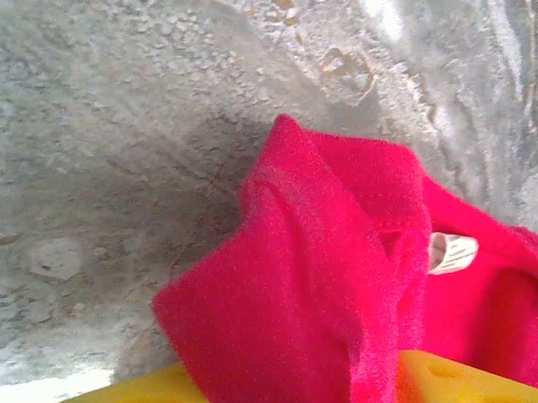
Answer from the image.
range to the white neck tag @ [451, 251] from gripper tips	2.7 inches
